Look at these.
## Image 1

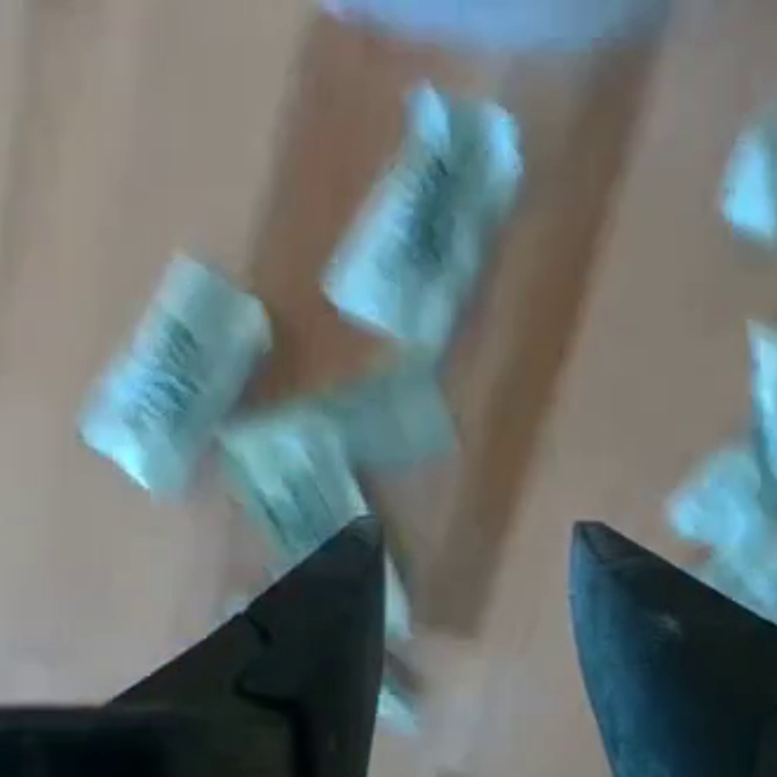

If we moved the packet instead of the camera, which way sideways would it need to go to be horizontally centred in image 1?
Right

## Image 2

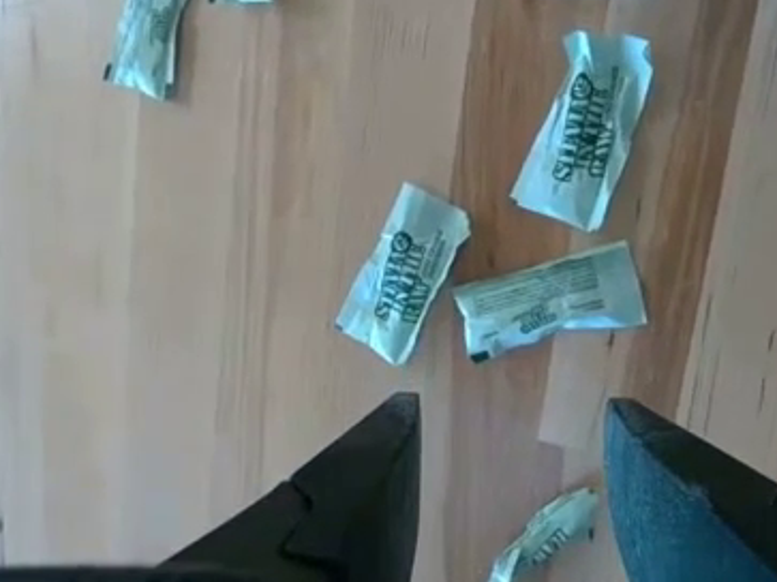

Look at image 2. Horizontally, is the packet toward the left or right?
Right

